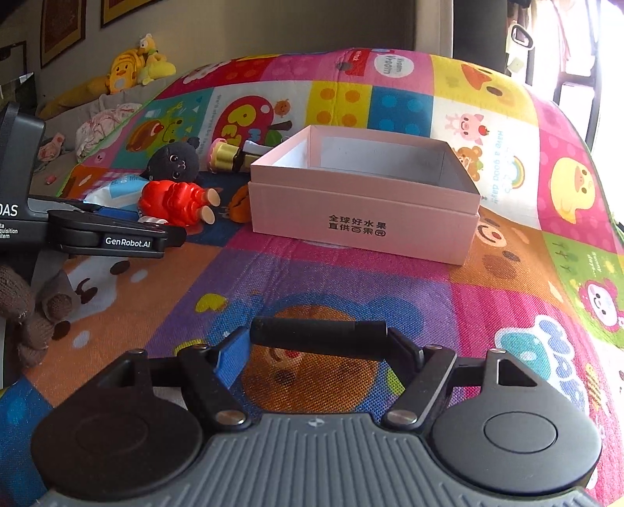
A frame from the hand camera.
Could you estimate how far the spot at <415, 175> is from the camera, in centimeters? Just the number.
38
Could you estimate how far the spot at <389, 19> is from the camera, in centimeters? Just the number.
89
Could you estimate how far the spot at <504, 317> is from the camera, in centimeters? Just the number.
18
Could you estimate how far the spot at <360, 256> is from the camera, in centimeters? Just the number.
25
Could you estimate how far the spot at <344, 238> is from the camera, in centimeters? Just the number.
25
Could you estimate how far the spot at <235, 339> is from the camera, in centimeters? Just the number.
11
